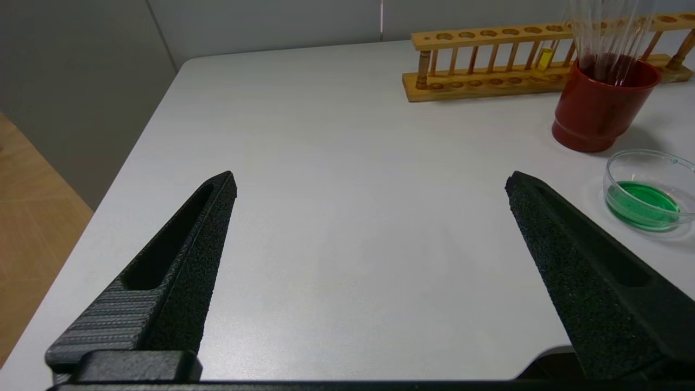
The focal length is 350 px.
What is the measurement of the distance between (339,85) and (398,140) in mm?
142

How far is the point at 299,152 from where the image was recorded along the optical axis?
380 mm

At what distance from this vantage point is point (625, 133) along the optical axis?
36.9 cm

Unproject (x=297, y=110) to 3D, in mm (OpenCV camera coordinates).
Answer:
(-58, -103, 439)

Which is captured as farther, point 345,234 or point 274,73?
point 274,73

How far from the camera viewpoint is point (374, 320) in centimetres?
24.8

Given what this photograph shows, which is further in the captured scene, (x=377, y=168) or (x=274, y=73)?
(x=274, y=73)

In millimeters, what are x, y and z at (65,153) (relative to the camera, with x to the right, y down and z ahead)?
(-595, -84, 742)

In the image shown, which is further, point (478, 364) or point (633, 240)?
point (633, 240)

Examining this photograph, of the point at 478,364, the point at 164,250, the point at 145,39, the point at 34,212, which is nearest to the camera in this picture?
the point at 164,250

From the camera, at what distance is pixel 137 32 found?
1.731 feet

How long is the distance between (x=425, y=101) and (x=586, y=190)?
0.200m

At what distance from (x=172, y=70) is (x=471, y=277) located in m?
0.558

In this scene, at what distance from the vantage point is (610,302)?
6.7cm

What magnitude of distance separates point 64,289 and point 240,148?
0.202m

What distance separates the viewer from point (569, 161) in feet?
1.151

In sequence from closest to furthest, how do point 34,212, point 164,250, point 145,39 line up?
1. point 164,250
2. point 145,39
3. point 34,212

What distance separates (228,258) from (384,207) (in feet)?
0.467

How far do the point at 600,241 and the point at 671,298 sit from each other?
0.053 ft

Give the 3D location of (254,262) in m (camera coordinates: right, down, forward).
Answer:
(-0.073, 0.057, 0.286)

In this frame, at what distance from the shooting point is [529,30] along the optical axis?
15.95 inches

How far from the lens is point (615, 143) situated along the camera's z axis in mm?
360

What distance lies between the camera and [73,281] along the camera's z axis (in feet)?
0.924
